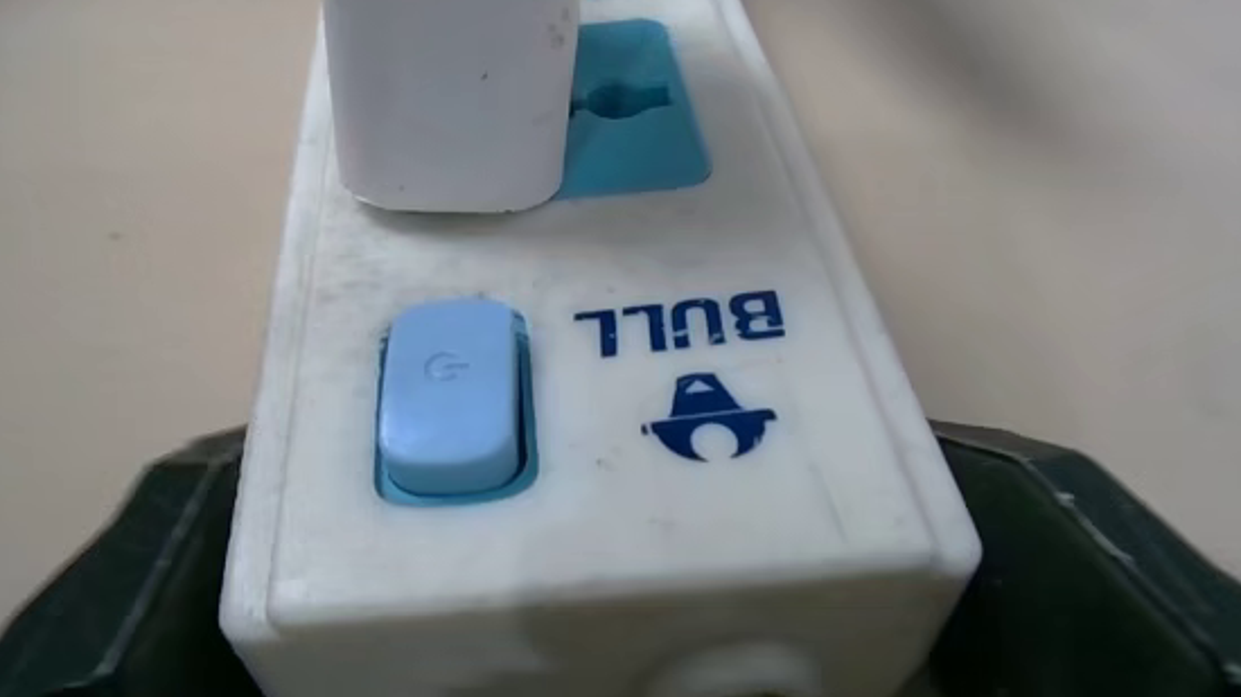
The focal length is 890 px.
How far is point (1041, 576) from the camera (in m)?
0.07
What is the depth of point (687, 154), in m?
0.09
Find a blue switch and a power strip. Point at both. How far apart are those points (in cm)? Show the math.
Blue switch: pixel (450, 420), depth ≈ 6.9 cm
Power strip: pixel (736, 522), depth ≈ 6.5 cm
Gap across the image ≈ 2.2 cm
Depth gap = 6.9 − 6.5 = 0.4 cm
Straight-line distance = √(gap across the image² + depth gap²) = √(2.2² + 0.4²) = 2.2 cm
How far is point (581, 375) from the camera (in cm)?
7.4
